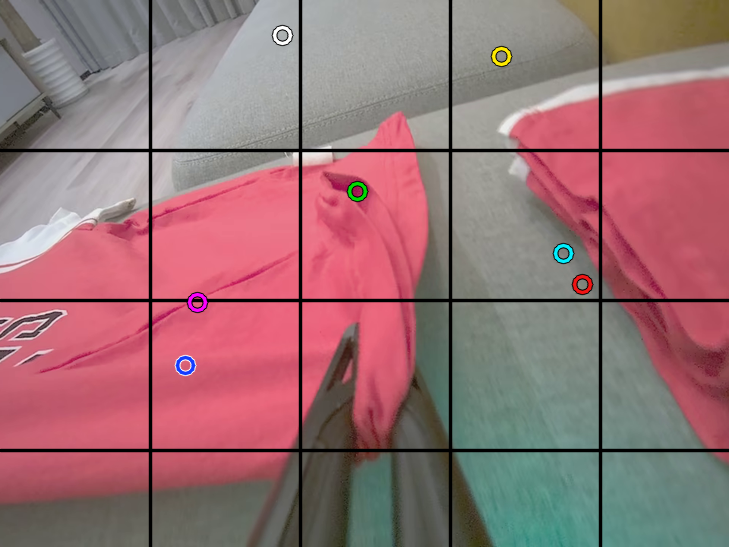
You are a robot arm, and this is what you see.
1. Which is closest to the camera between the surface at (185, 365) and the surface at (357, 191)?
the surface at (185, 365)
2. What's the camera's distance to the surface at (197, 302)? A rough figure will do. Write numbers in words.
seventeen centimetres
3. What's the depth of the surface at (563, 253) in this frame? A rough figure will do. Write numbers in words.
fifteen centimetres
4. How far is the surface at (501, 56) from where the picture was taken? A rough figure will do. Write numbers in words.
forty-one centimetres
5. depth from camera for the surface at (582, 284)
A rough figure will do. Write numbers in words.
fourteen centimetres
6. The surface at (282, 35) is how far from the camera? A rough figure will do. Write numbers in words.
sixty centimetres
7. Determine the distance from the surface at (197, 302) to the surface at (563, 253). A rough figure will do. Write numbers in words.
sixteen centimetres
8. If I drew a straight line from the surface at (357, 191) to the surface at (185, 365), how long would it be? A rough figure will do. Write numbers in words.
ten centimetres
